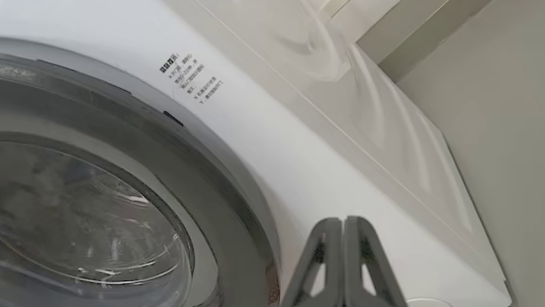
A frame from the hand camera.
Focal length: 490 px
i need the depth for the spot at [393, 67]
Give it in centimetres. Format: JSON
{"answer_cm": 120.0}
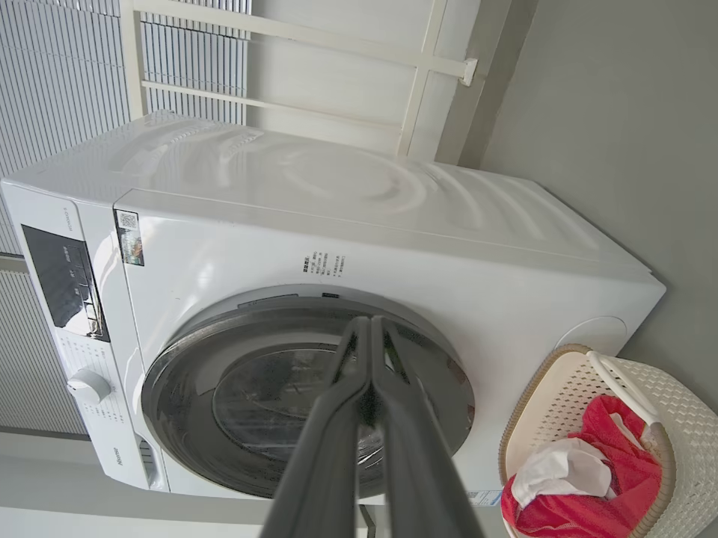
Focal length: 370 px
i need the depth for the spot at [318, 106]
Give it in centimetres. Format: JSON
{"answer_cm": 120.7}
